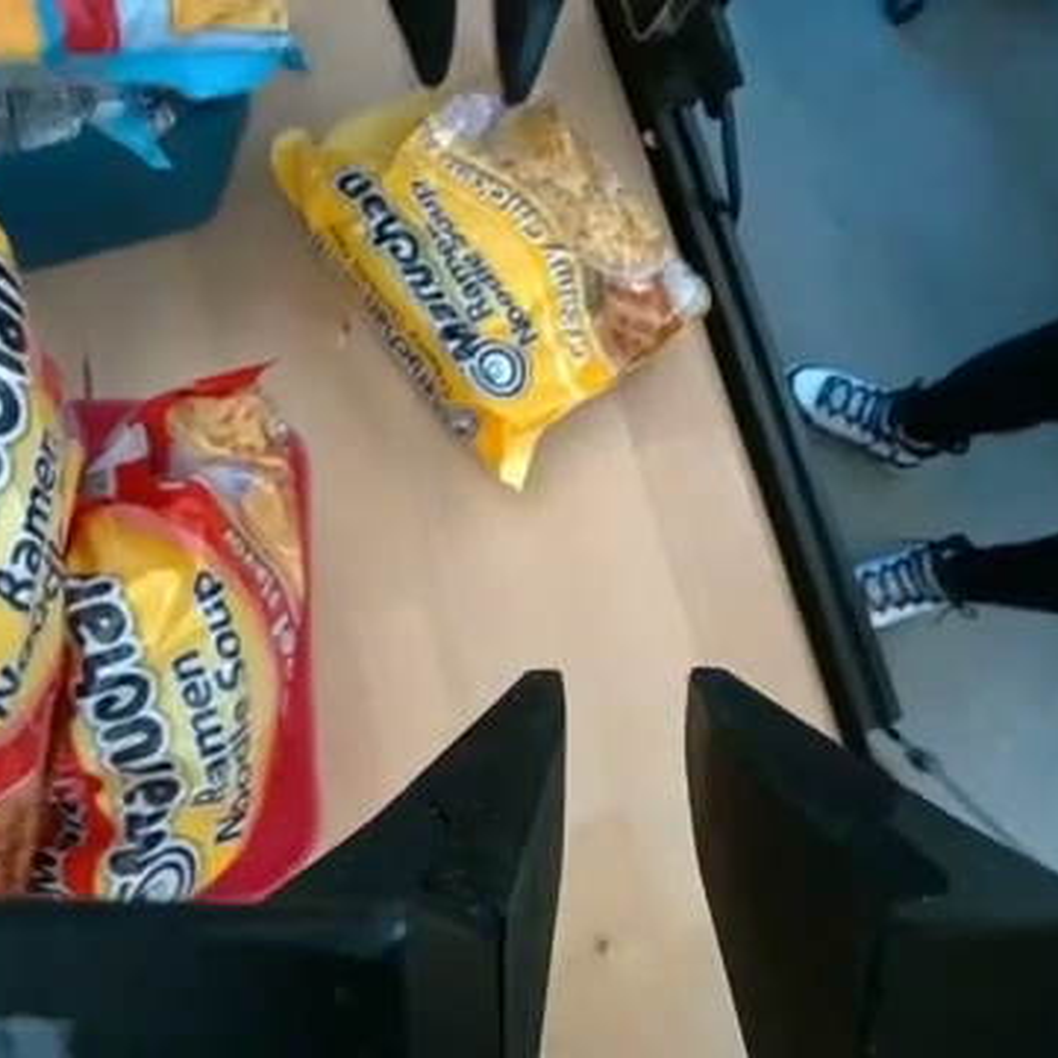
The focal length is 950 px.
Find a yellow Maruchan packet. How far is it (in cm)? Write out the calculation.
Position in the image: (506, 254)
Edge pixels: (360, 117), (613, 384)
Size in pixels = sqrt((613 - 360)**2 + (384 - 117)**2) = 368 px
Physical size ~ 13.1 cm
Depth = focal length * physical size / size in pixels = 950 * 13.1 / 368 = 33.8 cm
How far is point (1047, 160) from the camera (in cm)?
178.0
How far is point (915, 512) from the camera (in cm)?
144.4
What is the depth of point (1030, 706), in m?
1.42
